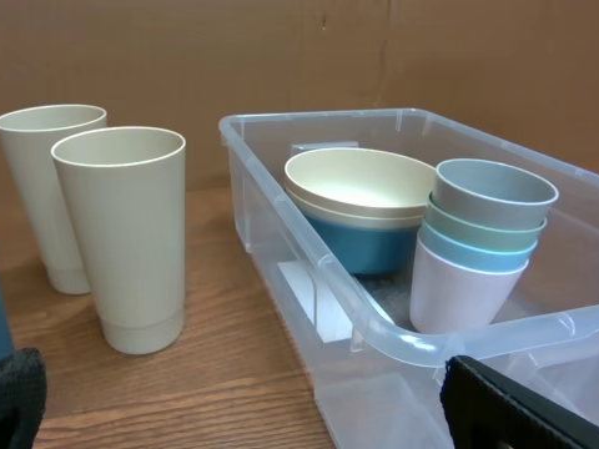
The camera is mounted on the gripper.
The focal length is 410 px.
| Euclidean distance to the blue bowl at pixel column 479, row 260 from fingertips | 24.2 centimetres |
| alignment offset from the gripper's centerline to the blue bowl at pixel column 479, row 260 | 16.0 centimetres right, 7.0 centimetres down |
